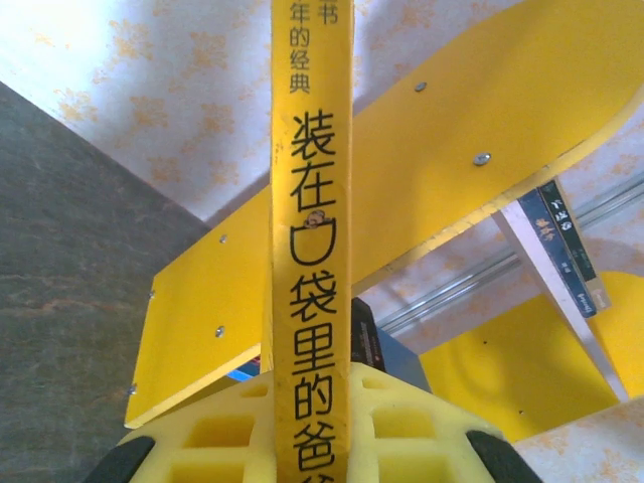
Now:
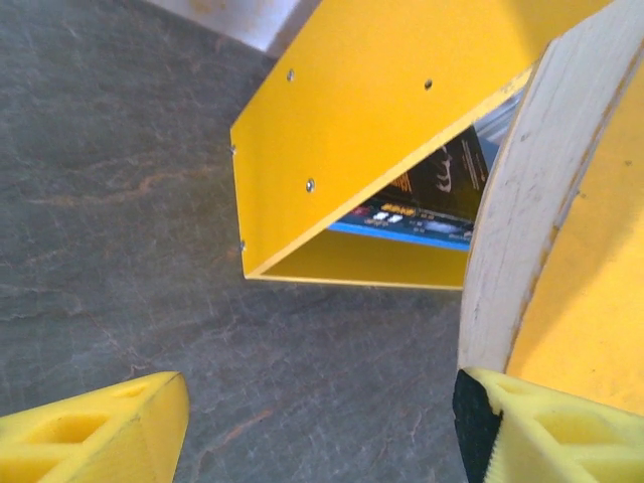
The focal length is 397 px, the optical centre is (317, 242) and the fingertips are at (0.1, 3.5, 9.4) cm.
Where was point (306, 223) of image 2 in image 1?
[206, 369]
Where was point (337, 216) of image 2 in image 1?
[237, 365]
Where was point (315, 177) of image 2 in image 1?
[226, 325]
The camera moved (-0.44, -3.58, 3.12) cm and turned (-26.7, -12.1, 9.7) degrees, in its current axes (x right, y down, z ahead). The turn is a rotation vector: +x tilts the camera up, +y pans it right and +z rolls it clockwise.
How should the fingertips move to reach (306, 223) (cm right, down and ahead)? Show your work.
Match in image 1: (206, 369)
Lens distortion: small
Without the rotation = (206, 369) rotated by (26.7, 12.1, -9.7) degrees = (302, 187)
Disparity in y = 187 - 223 = -36 px
Pixels from centre = 187 - 242 = -55 px
Depth = (focal length * move down - pixels from centre * move ahead) / disparity = (397 * (-3.58) - (-55) * 3.12) / (-36) = (-1421.26 - (-171.6)) / (-36) = -1249.66 / (-36) = 34.7 cm
Right of the camera = (x - centre x) * depth / focal length = (306 - 317) * 34.7 / 397 = -1.0 cm
Down from the camera = (y - centre y) * depth / focal length = (223 - 242) * 34.7 / 397 = -1.7 cm
From the fingertips = (right, down, depth) - fingertips = (-1.0, -1.7, 34.7) - (0.1, 3.5, 9.4) = (-1.1, -5.2, 25.3) cm
Between the fingers? no
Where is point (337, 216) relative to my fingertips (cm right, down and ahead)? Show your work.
Match in image 1: (237, 365)
Lens distortion: small
Without the rotation = (237, 365) rotated by (26.7, 12.1, -9.7) degrees = (329, 179)
Disparity in y = 179 - 216 = -37 px
Pixels from centre = 179 - 242 = -63 px
Depth = (focal length * move down - pixels from centre * move ahead) / disparity = (397 * (-3.58) - (-63) * 3.12) / (-37) = (-1421.26 - (-196.56)) / (-37) = -1224.7 / (-37) = 33.1 cm
Right of the camera = (x - centre x) * depth / focal length = (337 - 317) * 33.1 / 397 = 1.7 cm
Down from the camera = (y - centre y) * depth / focal length = (216 - 242) * 33.1 / 397 = -2.2 cm
From the fingertips = (right, down, depth) - fingertips = (1.7, -2.2, 33.1) - (0.1, 3.5, 9.4) = (1.6, -5.7, 23.7) cm
Between the fingers? no
